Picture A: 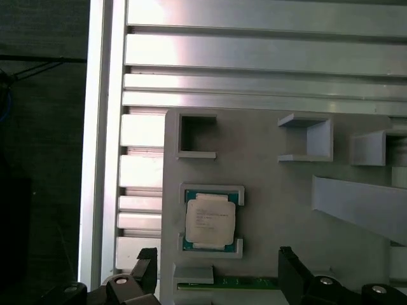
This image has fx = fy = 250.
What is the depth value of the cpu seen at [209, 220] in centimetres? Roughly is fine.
22 centimeters
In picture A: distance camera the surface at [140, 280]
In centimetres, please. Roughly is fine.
11 centimeters
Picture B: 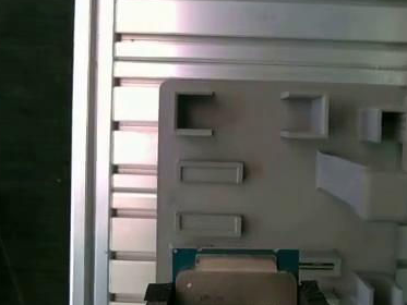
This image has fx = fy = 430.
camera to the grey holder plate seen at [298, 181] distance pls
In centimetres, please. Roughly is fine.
39 centimeters
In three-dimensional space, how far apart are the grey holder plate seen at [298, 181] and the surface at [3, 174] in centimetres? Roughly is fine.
110 centimeters
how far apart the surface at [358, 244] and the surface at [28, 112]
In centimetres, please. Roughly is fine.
109 centimeters
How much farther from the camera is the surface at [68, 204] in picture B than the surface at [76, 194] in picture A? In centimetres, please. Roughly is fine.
18 centimeters
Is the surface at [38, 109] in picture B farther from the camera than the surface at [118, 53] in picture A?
yes
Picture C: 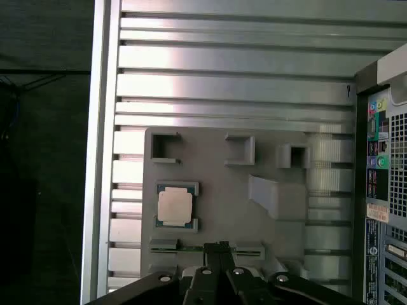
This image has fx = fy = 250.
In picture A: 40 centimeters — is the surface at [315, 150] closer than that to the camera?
yes
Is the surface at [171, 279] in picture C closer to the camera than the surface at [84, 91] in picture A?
yes
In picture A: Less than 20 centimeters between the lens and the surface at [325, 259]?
no
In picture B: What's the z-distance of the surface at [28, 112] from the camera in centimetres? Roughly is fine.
125 centimeters
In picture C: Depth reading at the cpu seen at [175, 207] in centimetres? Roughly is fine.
32 centimeters
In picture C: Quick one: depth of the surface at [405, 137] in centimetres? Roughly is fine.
27 centimeters
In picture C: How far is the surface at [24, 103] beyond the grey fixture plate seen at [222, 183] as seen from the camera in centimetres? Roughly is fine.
87 centimeters
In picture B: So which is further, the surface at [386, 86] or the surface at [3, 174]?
the surface at [3, 174]
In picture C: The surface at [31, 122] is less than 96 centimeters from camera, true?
no
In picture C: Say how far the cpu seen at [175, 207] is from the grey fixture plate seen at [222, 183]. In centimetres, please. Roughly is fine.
7 centimeters
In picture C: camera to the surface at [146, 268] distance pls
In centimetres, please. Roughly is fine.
33 centimeters
